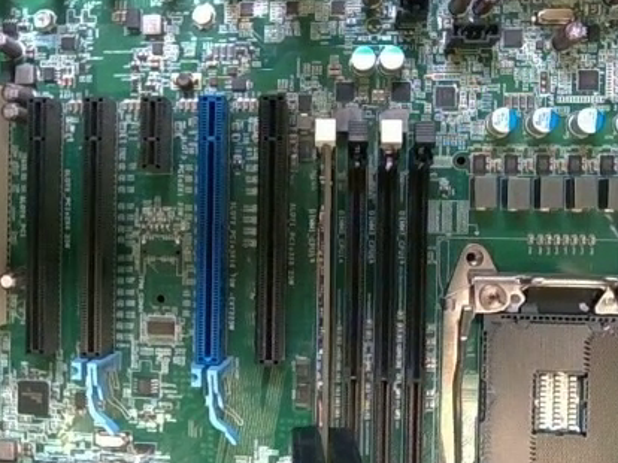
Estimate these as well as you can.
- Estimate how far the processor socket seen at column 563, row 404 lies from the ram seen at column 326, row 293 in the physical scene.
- Somewhere around 8.7 centimetres.
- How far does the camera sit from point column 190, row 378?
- It's roughly 20.6 centimetres from the lens.
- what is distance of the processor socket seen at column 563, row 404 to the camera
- Depth: 19.9 centimetres.
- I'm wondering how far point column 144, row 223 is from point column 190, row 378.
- Around 5.7 centimetres.
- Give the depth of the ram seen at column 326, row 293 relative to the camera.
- It's about 19.9 centimetres away.
